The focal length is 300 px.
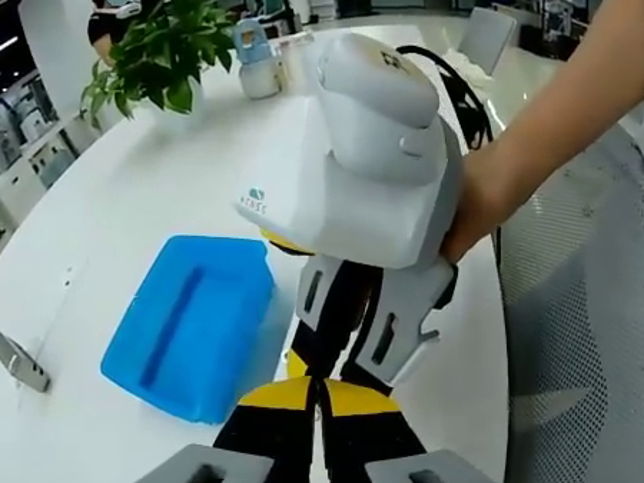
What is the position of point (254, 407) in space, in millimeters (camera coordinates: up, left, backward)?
(-51, 20, -80)

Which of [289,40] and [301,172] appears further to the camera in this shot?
[289,40]

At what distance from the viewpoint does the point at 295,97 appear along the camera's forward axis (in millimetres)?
636

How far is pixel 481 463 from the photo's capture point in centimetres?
15.7

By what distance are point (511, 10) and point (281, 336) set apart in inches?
206.27

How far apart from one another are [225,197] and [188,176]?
0.13 meters

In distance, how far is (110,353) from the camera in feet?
0.69

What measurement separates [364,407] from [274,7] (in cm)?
210.1

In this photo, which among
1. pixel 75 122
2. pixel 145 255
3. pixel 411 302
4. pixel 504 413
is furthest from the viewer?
pixel 75 122

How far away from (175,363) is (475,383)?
27.3 cm

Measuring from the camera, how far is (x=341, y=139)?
0.248 feet

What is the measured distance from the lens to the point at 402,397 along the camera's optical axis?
0.21m

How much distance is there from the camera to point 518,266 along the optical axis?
0.27 meters

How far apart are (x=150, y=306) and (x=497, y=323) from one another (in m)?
0.33

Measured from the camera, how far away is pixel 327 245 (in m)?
0.09

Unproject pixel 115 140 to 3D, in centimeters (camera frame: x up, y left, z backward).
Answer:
(31.9, 67.0, -76.9)

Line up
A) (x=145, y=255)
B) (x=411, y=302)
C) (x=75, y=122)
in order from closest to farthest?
1. (x=411, y=302)
2. (x=145, y=255)
3. (x=75, y=122)

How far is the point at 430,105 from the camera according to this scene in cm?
7.3

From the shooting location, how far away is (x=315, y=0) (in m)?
4.20

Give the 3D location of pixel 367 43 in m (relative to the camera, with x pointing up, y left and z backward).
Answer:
(0.056, -0.013, -0.072)

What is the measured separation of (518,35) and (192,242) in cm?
528.6

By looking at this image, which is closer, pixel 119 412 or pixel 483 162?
pixel 483 162

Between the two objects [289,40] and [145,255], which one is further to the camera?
[289,40]
